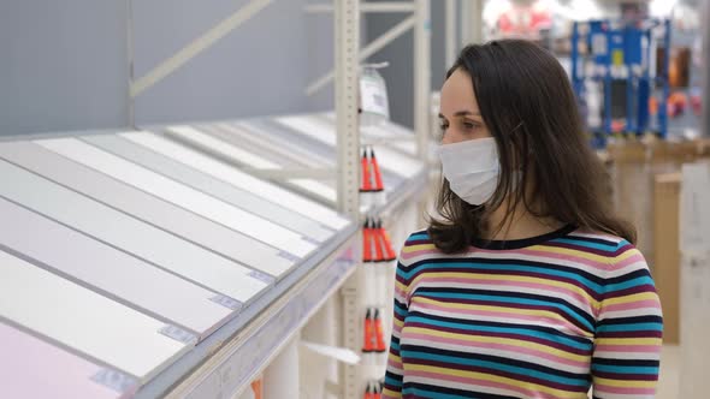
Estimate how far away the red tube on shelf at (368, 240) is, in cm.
405.9
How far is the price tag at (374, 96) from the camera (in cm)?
414.8
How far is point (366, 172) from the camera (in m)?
4.145
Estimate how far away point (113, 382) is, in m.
1.576
